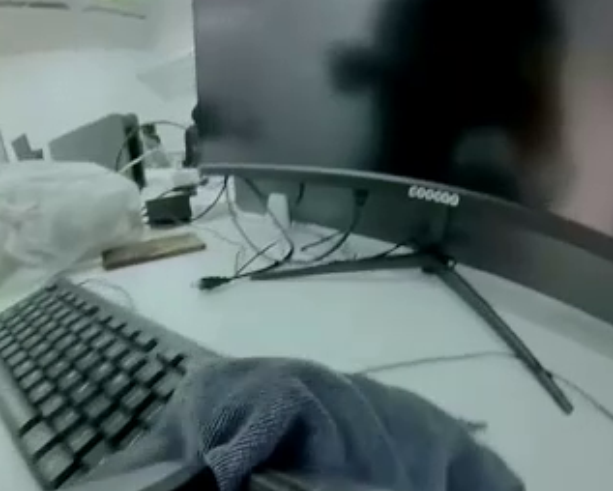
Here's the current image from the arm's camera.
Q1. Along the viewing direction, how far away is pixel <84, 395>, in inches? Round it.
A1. Its depth is about 5 in.

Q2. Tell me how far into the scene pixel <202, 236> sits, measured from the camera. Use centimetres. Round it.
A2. About 46 cm from the camera.

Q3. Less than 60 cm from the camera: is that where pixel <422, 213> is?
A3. Yes.

